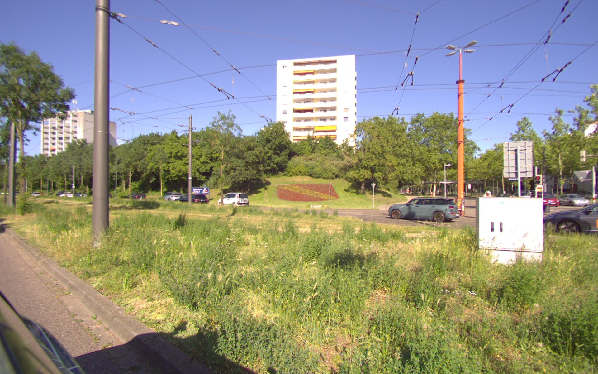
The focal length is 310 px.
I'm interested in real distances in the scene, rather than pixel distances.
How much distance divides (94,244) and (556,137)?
55.6 m

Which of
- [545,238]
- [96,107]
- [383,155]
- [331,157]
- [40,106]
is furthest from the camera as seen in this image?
[331,157]

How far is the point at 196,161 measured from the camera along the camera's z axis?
5447 cm

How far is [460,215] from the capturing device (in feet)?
57.3

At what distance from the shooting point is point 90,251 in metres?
6.70

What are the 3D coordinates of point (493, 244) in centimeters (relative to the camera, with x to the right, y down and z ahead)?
(419, 121, 654)

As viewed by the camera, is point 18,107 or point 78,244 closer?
point 78,244

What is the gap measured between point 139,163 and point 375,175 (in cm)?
3129

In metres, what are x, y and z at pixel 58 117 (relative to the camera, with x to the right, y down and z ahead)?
(-11.99, -3.37, 15.79)

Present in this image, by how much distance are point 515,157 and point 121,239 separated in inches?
1318

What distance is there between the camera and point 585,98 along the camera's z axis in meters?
36.7

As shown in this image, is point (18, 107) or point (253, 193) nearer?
point (18, 107)

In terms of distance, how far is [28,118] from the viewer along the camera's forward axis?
1535 cm

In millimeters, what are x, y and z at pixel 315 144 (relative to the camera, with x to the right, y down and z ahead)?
(4408, -8270, 63473)

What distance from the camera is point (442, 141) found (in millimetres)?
70976

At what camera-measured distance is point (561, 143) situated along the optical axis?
37308 mm

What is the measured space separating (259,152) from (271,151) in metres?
8.85

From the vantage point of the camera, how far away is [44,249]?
7.21m

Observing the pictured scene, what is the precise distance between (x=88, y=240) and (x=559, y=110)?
57.8 m

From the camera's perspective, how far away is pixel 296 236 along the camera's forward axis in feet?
28.2

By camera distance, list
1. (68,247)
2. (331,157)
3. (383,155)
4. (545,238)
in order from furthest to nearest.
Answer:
1. (331,157)
2. (383,155)
3. (68,247)
4. (545,238)

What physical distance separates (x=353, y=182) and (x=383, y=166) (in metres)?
6.67

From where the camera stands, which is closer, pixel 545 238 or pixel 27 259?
pixel 545 238
